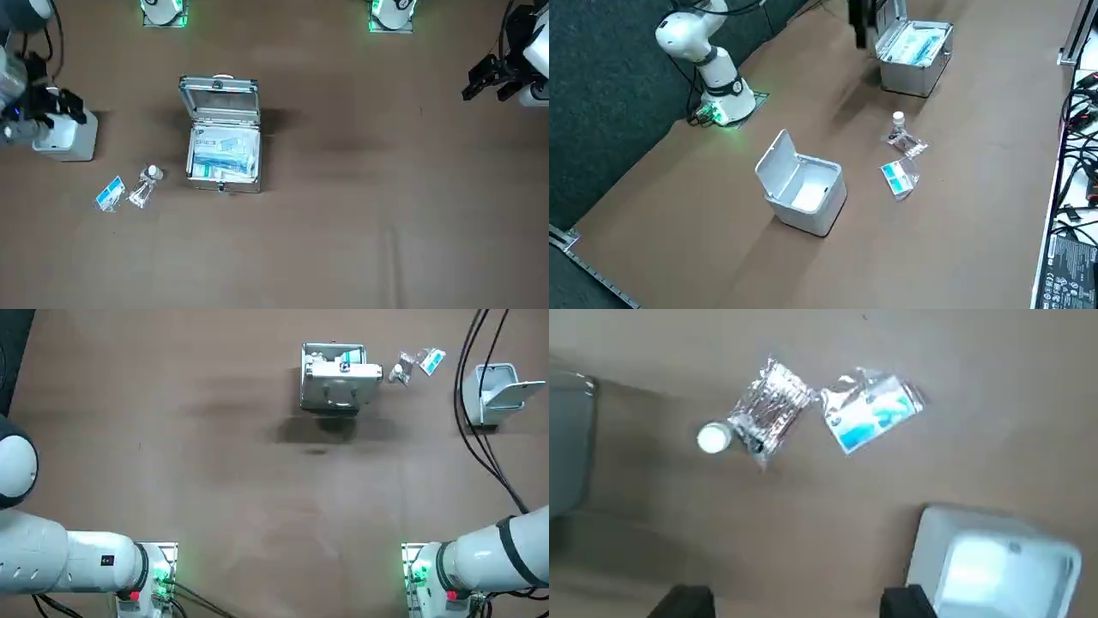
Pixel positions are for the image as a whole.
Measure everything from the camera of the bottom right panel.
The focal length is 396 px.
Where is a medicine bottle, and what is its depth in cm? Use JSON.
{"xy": [714, 437], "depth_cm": 43.0}
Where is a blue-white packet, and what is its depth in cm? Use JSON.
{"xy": [867, 411], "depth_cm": 49.0}
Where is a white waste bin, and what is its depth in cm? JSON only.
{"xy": [994, 579], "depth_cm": 53.8}
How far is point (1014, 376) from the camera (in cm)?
48.8
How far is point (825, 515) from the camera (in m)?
0.516
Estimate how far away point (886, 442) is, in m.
0.499
